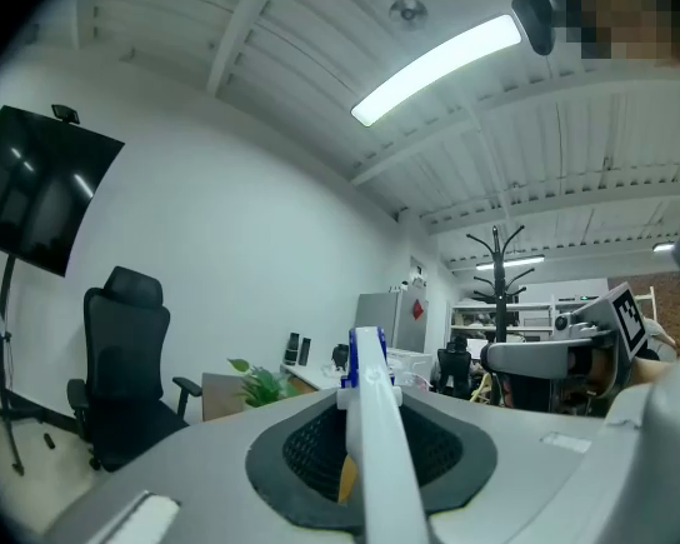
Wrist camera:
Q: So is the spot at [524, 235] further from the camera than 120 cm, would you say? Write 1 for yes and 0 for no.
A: 1
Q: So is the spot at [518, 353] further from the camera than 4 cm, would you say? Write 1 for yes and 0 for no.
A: 1
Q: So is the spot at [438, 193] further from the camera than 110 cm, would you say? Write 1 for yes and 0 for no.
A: 1
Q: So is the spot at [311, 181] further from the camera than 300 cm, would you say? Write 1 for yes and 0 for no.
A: 0
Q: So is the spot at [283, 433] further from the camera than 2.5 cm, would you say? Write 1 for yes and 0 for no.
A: 1
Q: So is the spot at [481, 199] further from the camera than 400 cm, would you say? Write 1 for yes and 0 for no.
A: 0
